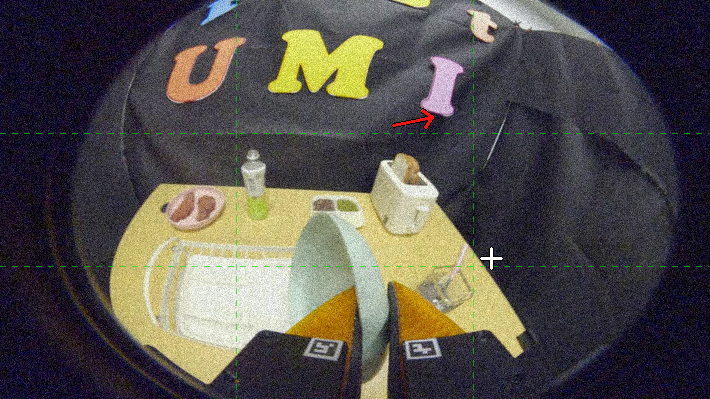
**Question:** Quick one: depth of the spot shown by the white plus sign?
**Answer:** ~80.1 cm

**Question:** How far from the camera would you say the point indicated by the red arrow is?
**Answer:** ~72.4 cm

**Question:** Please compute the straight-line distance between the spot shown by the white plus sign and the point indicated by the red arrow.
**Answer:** ~81.3 cm

